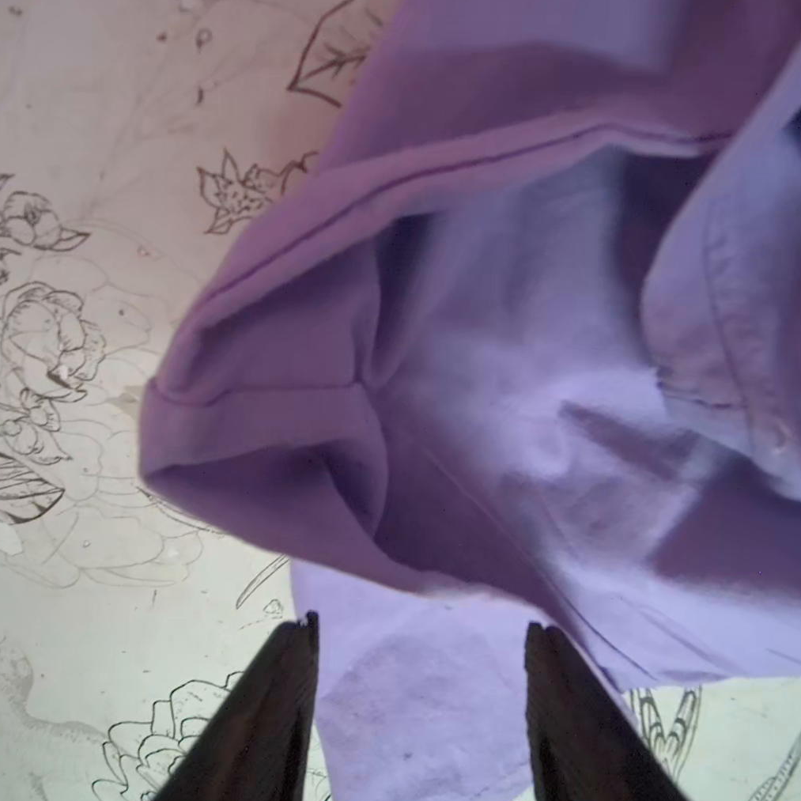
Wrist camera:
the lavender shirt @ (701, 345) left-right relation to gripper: Right
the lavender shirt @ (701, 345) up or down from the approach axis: Up
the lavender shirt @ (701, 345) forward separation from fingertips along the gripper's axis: 1.4 in
